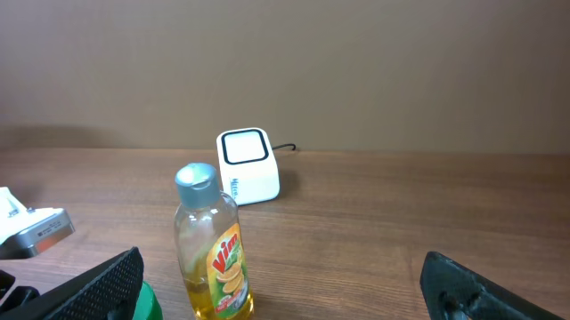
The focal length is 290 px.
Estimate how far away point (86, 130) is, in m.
0.737
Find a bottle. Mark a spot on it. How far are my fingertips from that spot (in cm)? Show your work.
Where the fingertips would meet: at (281, 265), depth ≈ 9.5 cm
Bottle: at (207, 222), depth ≈ 22.9 cm
Ahead = object depth - fingertip depth = 22.9 - 9.5 = 13.4 cm
Right of the fingertips ≈ -5.9 cm
Down from the fingertips ≈ 1.5 cm
Total distance = √(ahead² + right² + down²) = √(13.4² + (-5.9)² + 1.5²) = 14.7 cm
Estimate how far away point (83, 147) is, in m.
0.764
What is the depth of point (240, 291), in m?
0.264
